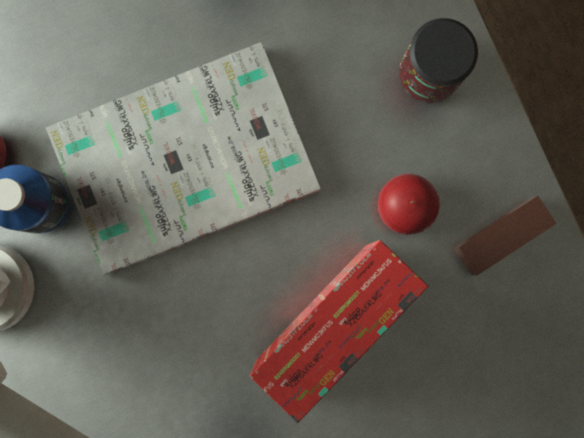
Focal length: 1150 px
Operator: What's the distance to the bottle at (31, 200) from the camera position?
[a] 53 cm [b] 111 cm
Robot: [b] 111 cm
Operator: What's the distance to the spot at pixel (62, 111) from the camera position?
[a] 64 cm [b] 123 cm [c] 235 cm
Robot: [b] 123 cm
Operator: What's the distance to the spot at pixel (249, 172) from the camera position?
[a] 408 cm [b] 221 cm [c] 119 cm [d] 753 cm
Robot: [c] 119 cm
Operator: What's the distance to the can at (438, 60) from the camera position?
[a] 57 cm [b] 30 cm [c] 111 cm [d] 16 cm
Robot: [c] 111 cm
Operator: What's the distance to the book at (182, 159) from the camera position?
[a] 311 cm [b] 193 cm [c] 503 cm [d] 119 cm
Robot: [d] 119 cm
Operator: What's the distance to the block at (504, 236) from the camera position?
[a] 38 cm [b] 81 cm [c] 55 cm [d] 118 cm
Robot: [d] 118 cm
